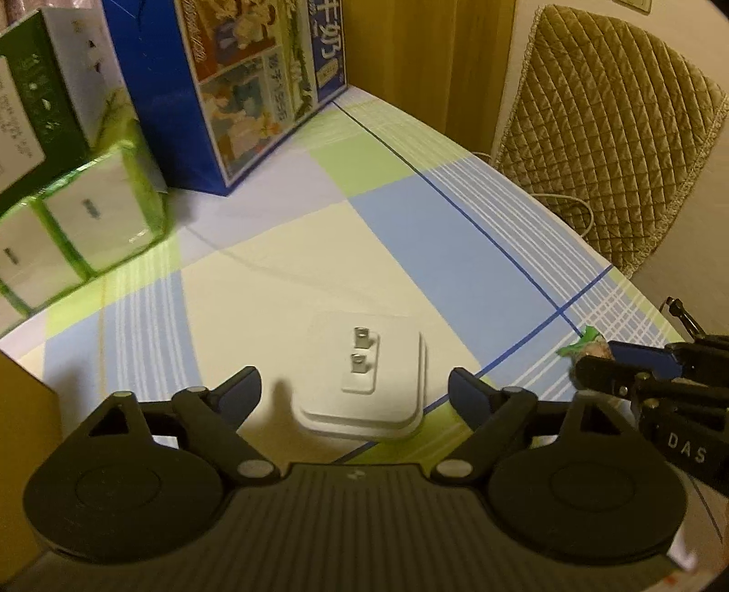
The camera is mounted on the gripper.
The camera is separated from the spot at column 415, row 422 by 0.15 m.
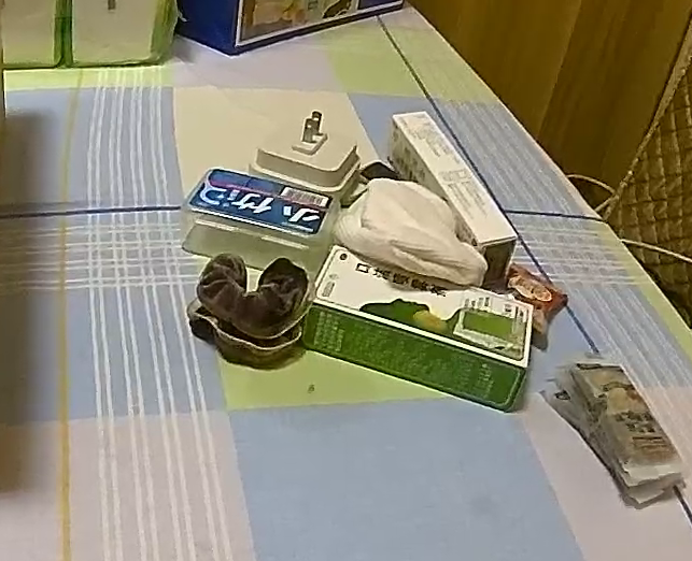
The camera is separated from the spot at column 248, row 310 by 0.39 m.
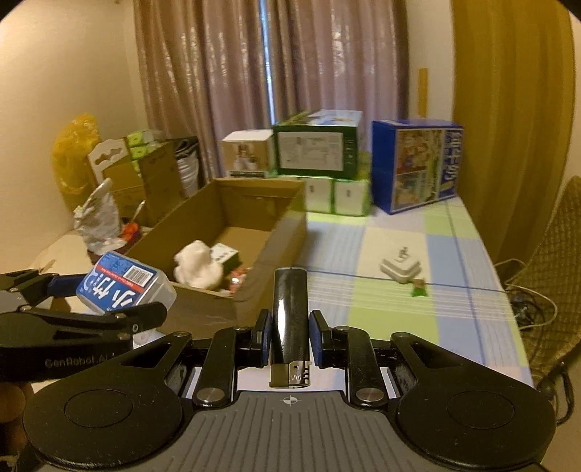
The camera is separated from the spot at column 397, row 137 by 0.54 m.
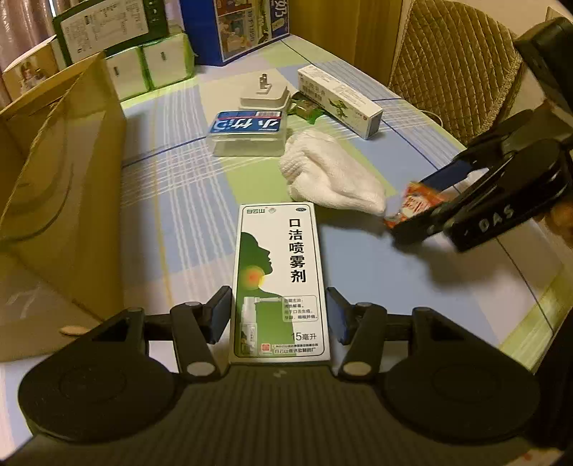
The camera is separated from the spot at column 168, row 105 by 0.37 m.
